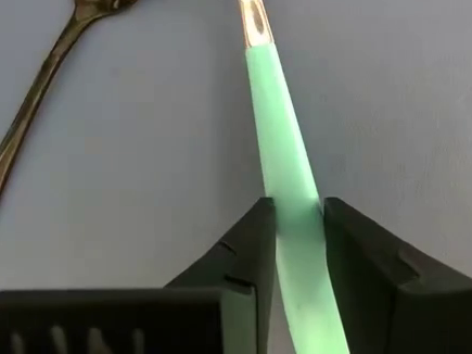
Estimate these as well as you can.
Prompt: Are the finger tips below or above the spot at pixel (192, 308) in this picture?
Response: The finger tips appear above the spot at pixel (192, 308) in the picture.

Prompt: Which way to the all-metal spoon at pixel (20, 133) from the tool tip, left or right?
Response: From what I can see, left.

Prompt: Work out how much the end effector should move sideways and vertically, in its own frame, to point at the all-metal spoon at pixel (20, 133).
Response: In the end effector's frame, pointing the fingers straight at the all-metal spoon at pixel (20, 133) calls for a shift of 10.2 cm to the left and 2.0 cm up.

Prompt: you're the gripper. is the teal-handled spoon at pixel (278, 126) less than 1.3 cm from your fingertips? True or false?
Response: False.

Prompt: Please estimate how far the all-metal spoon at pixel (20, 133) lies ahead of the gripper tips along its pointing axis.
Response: Close to 2.5 cm.

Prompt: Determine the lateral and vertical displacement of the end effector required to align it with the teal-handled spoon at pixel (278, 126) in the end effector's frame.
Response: Go 0.9 cm to the left and 2.7 cm up.

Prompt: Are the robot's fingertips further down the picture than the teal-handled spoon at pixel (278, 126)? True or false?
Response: True.

